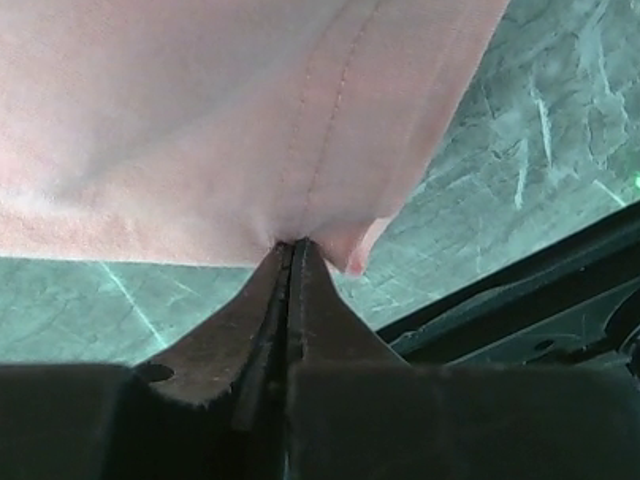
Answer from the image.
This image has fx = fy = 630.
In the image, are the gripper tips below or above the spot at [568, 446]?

above

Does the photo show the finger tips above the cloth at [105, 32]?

no

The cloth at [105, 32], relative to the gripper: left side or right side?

left

